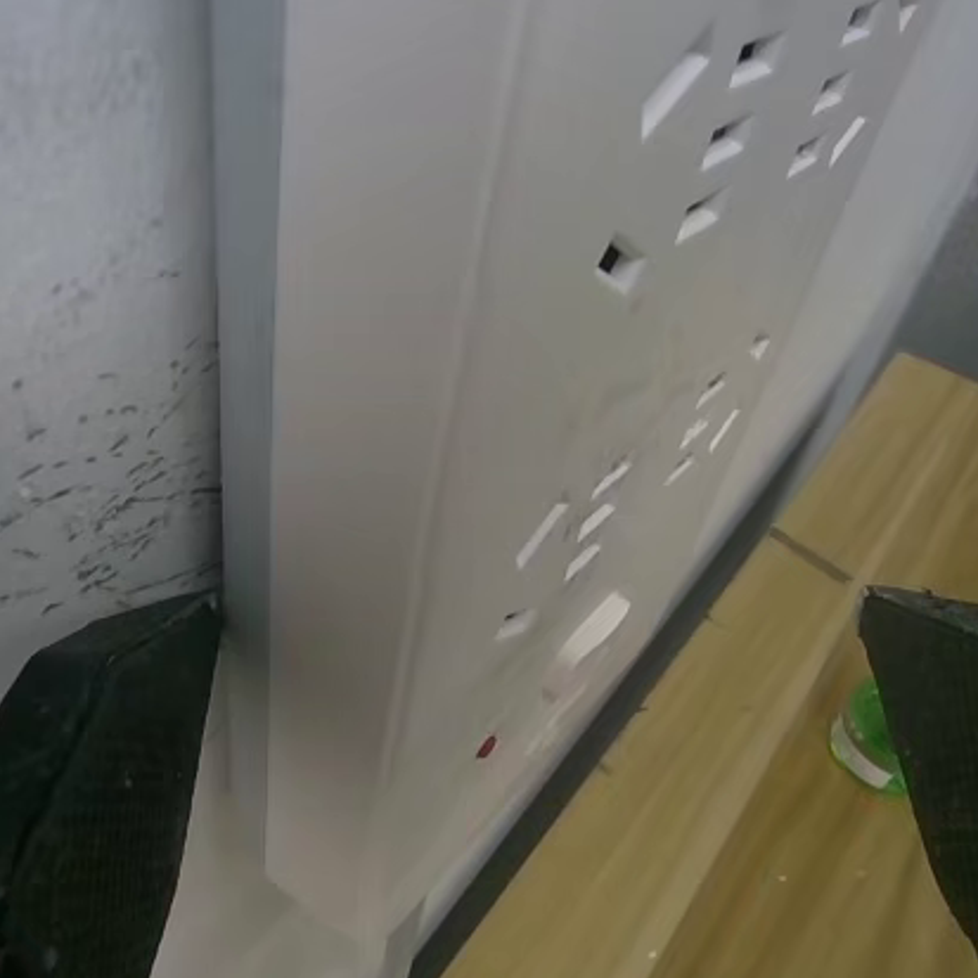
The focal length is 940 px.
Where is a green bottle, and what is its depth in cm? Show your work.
Position in the image: (858, 732)
Endpoints: (847, 699), (874, 789)
Size in the image = √((874 - 847)² + (789 - 699)²) = 94 px
True size ≈ 3.7 cm
Depth = focal length · true size / size in the image = 940 · 3.7 / 94 = 37.0 cm
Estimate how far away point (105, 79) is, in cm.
6.9
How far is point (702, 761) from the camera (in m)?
0.38
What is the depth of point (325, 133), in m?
0.07
